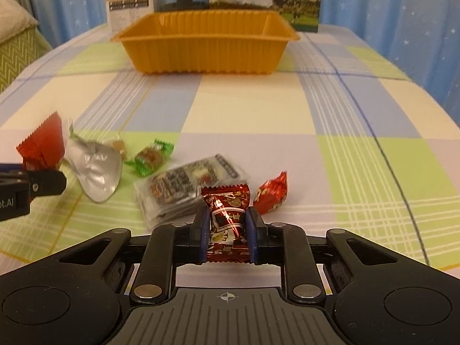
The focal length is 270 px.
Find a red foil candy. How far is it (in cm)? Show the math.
Pixel: (271, 191)
Endpoints: (264, 182), (281, 203)
Size in the image = √((281 - 264)² + (203 - 182)²) = 27 px
Real size ≈ 2.1 cm
Depth = focal length · real size / size in the image = 270 · 2.1 / 27 = 21.0 cm
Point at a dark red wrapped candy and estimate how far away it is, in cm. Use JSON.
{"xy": [228, 216], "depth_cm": 13.8}
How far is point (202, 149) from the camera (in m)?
0.27
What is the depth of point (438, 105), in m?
0.35
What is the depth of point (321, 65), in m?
0.44
